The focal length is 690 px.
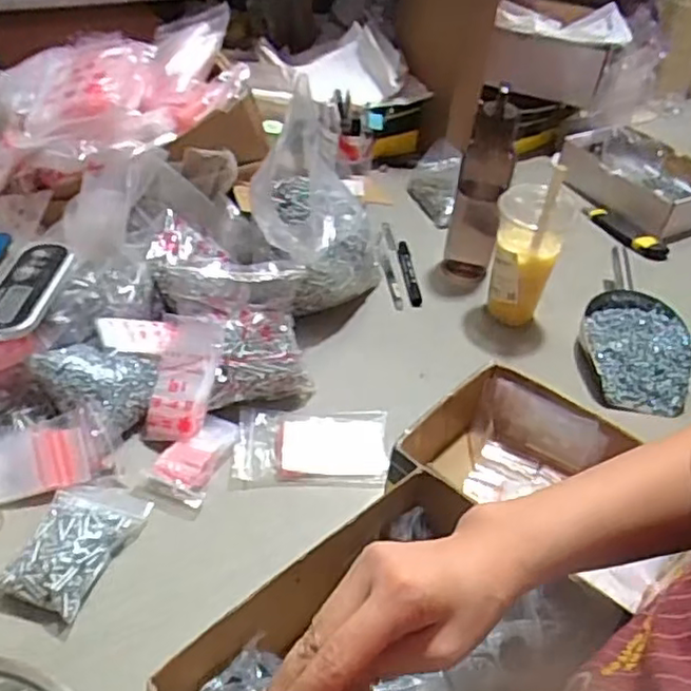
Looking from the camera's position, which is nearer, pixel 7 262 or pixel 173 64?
pixel 7 262

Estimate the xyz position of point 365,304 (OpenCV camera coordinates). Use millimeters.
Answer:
(26, -52, 879)

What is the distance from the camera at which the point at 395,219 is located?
1202 mm

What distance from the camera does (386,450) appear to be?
27.23 inches

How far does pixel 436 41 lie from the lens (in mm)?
1280

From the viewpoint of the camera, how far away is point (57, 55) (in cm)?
83.1

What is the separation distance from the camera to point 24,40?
94.8 cm

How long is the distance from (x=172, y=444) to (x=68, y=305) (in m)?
0.178

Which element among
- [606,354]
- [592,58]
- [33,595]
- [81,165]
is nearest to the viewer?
[33,595]

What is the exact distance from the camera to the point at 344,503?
2.166 feet

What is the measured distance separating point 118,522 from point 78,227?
0.303 metres

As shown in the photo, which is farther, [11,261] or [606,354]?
[606,354]

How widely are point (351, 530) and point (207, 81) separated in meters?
0.612

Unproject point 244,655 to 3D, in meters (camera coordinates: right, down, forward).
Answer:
(-0.069, 0.213, 0.465)

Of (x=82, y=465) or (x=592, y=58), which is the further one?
(x=592, y=58)

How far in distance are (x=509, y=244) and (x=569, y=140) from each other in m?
0.448

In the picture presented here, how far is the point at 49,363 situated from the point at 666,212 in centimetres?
88.6

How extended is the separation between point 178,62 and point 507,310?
0.511 metres

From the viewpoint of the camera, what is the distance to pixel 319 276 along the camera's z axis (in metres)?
0.804

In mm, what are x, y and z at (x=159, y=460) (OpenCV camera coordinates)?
(-178, 111, 658)

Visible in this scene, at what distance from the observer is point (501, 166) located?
2.836 feet

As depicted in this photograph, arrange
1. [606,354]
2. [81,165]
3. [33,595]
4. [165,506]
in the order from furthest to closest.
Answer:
1. [606,354]
2. [81,165]
3. [165,506]
4. [33,595]

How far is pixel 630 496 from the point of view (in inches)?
16.37
